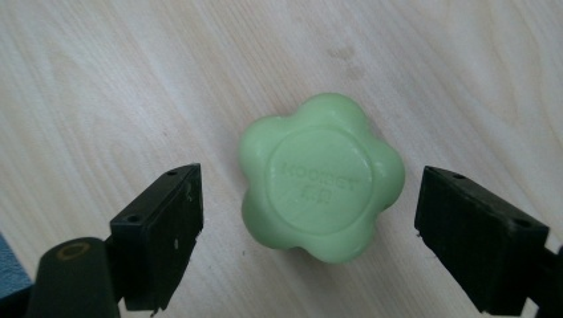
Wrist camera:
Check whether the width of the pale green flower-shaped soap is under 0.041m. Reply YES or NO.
NO
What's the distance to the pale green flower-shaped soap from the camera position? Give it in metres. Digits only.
0.101
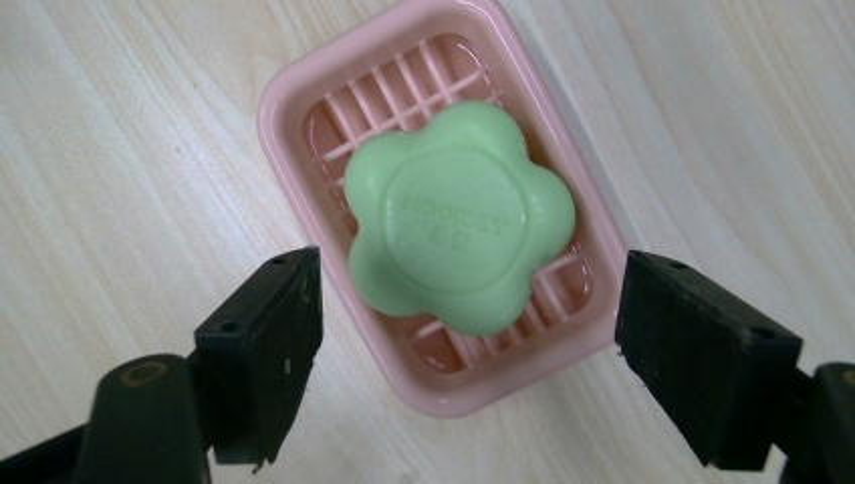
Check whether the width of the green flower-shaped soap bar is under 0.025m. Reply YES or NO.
NO
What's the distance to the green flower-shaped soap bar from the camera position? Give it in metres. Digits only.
0.113
